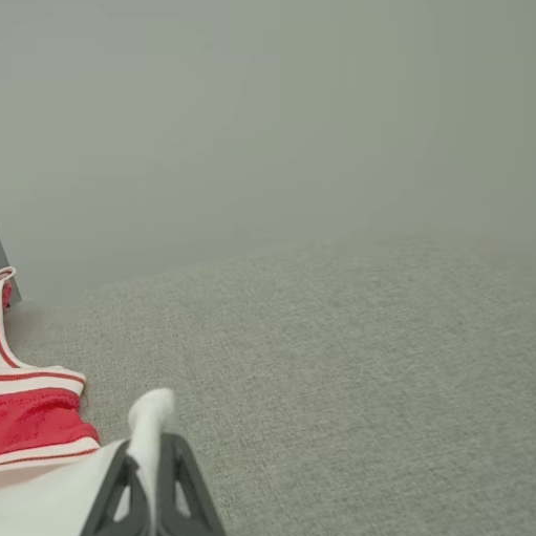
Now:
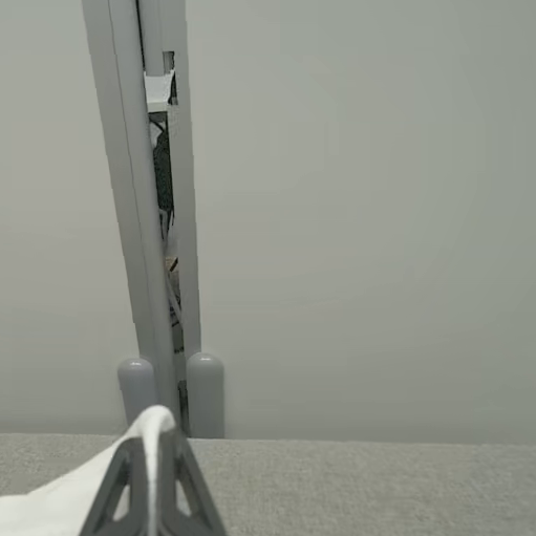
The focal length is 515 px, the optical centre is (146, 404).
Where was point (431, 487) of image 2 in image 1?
[78, 291]
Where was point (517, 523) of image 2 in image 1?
[116, 291]
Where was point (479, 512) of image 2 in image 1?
[99, 293]
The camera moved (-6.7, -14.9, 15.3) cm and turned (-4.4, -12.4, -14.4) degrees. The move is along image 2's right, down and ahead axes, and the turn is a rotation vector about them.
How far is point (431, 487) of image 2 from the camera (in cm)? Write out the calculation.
In image 1: (78, 291)
Lens distortion: small
Without the rotation = (78, 291) rotated by (4.4, 12.4, 14.4) degrees = (225, 249)
Parallax in y = 249 - 487 = -238 px
Pixels from centre = 249 - 404 = -155 px
Depth = (focal length × move down - pixels from centre × move ahead) / parallax = (515 × (-14.9) - (-155) × 15.3) / (-238) = (-7673.5 - (-2371.5)) / (-238) = -5302 / (-238) = 22.3 cm
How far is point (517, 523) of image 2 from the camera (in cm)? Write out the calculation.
In image 1: (116, 291)
Lens distortion: too large to triangulate
Depth ≈ 20.1 cm
